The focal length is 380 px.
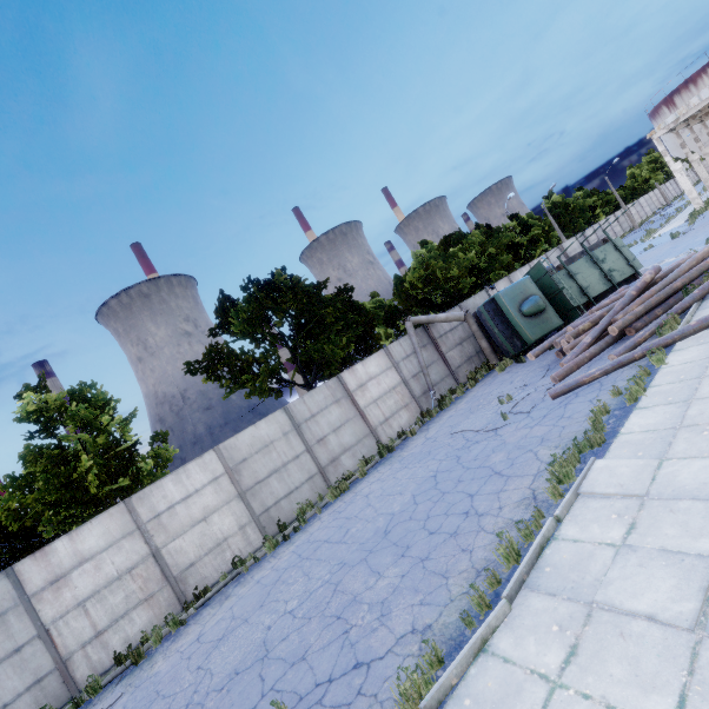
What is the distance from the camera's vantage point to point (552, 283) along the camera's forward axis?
17.1 meters

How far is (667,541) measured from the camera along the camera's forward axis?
4.66m

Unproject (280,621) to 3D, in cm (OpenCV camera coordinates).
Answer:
(-152, 548, 777)

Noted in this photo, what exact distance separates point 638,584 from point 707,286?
11.8m

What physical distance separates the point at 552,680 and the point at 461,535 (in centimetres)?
327

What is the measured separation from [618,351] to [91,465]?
16385mm

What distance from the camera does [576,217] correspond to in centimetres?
5187

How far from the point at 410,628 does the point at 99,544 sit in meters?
9.77

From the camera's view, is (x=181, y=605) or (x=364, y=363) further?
(x=364, y=363)

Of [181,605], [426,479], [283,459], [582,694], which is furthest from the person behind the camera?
[283,459]

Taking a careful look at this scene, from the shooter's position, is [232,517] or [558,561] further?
[232,517]

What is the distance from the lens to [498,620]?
4.83 metres

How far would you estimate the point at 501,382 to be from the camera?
52.7 feet

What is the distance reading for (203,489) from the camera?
12479 millimetres

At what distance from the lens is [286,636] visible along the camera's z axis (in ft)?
23.4

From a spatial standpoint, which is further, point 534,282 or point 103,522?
point 534,282

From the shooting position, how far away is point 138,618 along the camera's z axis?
1074cm

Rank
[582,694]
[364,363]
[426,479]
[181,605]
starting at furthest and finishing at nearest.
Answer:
[364,363] > [181,605] > [426,479] > [582,694]

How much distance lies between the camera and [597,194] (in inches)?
2529

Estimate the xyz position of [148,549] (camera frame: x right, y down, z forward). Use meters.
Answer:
(-6.18, 5.86, 11.32)

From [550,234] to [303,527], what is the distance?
51.5 m

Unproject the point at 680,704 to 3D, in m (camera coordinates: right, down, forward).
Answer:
(2.70, 2.91, 3.16)

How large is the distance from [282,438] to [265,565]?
14.4 ft
